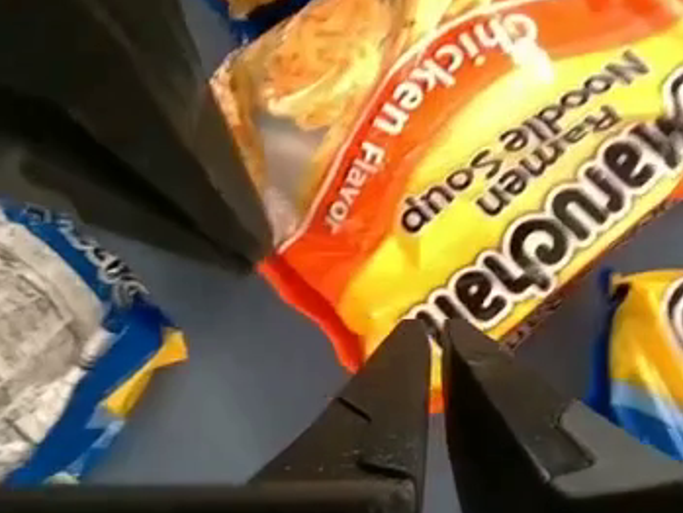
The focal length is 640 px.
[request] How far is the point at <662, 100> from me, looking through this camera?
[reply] Estimated at 13.5cm.
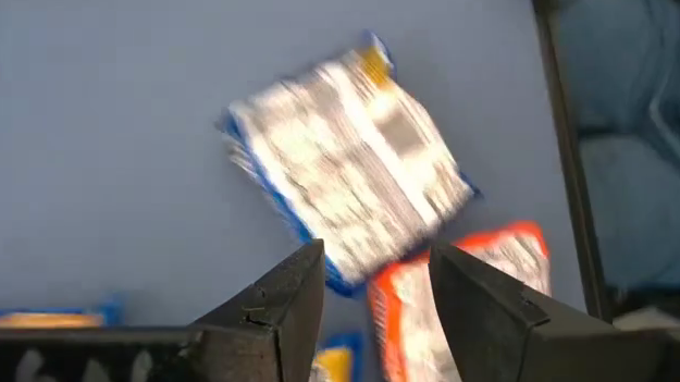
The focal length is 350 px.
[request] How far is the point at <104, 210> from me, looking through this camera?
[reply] Estimated at 18.5cm.
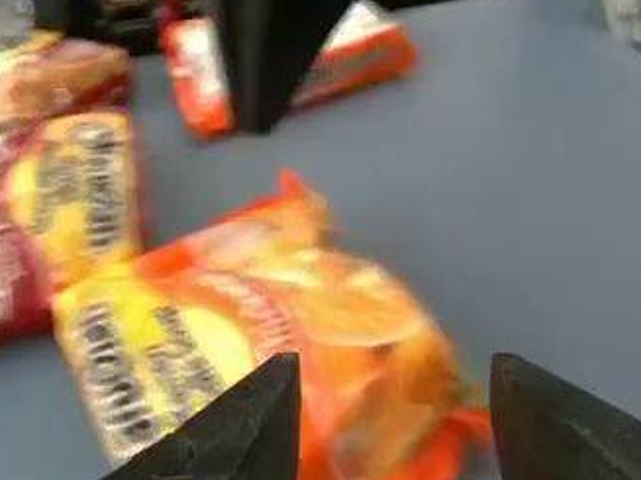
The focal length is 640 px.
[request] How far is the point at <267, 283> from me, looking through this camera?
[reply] Estimated at 21.7cm.
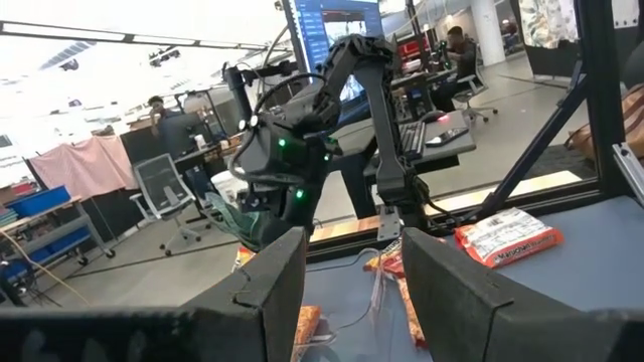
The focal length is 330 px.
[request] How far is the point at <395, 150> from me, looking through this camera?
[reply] Estimated at 63.5cm.
